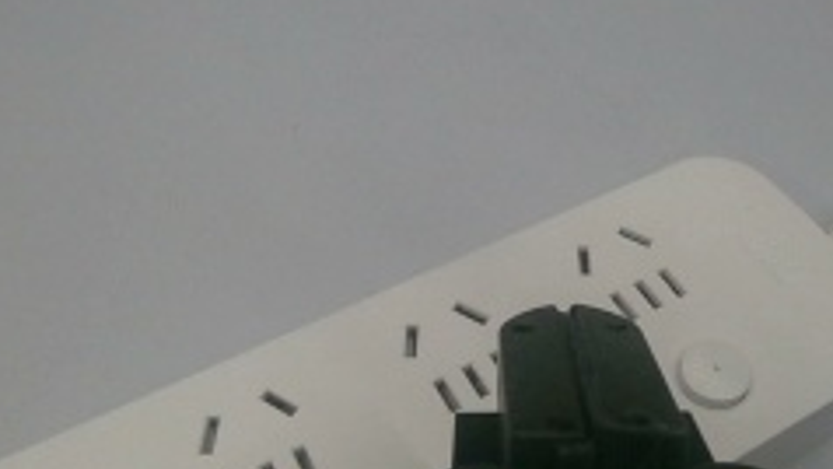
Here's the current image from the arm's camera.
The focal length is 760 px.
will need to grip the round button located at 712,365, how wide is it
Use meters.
0.014m
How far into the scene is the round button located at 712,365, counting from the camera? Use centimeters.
14.9cm
